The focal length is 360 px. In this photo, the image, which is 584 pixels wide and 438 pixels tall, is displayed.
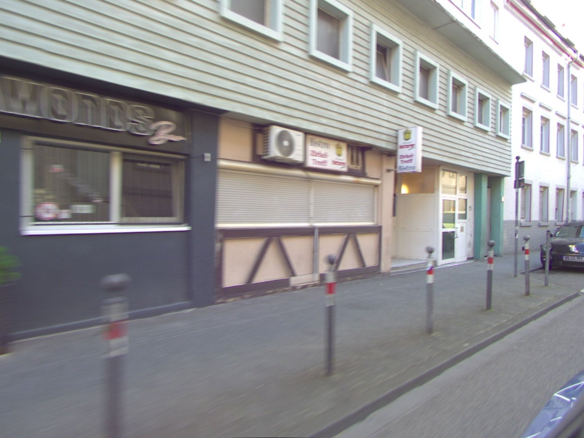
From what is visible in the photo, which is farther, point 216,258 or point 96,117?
point 216,258

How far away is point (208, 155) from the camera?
548cm

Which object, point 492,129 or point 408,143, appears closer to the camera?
point 408,143

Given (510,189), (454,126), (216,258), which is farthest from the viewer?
(510,189)

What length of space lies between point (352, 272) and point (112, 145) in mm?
5444

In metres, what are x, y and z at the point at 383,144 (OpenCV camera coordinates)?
(2.04, -1.62, 8.25)

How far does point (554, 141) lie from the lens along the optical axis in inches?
698

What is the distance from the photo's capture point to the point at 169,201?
5.17 meters

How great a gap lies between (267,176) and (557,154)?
17.8m

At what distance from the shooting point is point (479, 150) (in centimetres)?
1198

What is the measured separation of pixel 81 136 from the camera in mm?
4250

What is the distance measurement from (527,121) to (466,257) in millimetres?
7858

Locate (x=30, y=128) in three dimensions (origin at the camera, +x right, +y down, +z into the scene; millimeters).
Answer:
(-2899, -969, 3874)

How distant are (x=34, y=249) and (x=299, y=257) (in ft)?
14.2

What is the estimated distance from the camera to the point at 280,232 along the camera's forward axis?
6.56 metres

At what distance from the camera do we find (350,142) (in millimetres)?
7859

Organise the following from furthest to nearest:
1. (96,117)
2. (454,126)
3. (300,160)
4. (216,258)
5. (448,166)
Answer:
(448,166) → (454,126) → (300,160) → (216,258) → (96,117)

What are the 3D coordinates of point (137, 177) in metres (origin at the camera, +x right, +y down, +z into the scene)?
(-2.08, -0.54, 4.77)

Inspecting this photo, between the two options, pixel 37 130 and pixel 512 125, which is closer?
pixel 37 130

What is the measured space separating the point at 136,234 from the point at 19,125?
178cm

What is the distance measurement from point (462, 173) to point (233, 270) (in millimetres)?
9394

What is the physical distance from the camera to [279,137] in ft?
20.2

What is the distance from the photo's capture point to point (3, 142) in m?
3.72
